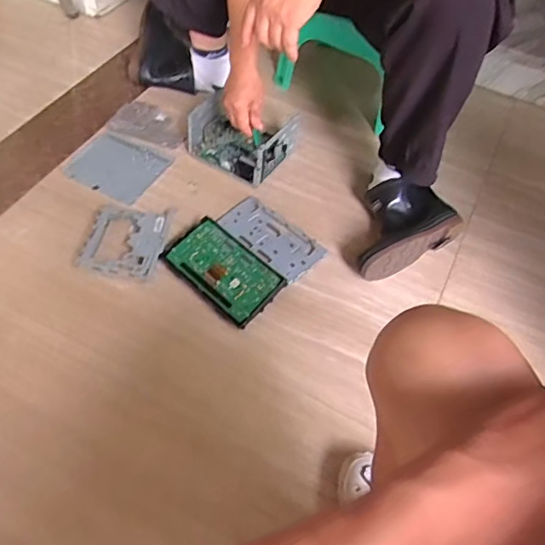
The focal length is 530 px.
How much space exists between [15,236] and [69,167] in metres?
0.197

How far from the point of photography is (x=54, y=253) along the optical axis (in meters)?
0.912

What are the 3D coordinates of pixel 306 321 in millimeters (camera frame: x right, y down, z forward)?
(56, 82, 879)

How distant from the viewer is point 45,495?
69.1 cm

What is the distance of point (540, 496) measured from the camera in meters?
0.238

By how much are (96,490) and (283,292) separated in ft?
1.352

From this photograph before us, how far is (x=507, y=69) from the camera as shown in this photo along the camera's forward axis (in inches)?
46.84

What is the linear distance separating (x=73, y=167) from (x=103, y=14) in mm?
566

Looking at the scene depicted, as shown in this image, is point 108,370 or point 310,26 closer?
point 108,370

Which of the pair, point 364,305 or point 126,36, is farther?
point 126,36

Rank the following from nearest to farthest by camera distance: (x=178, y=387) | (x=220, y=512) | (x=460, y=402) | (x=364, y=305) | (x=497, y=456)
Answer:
(x=497, y=456) < (x=460, y=402) < (x=220, y=512) < (x=178, y=387) < (x=364, y=305)

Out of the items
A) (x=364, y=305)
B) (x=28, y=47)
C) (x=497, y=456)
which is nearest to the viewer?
(x=497, y=456)

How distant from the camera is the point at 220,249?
0.924 metres

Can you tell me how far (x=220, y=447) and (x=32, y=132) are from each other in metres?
0.767

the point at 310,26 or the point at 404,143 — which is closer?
the point at 404,143

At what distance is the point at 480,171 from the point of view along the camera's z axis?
111.3cm

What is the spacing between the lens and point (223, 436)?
764mm

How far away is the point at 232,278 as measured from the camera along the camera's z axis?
2.938ft

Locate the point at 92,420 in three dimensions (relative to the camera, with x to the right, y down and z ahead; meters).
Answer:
(-0.260, 0.214, 0.763)

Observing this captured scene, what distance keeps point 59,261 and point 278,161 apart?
47.2 cm

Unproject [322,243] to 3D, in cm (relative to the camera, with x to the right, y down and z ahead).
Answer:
(9.3, -5.5, 98.8)

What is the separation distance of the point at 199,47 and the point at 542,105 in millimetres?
779

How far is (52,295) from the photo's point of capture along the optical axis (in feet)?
2.845
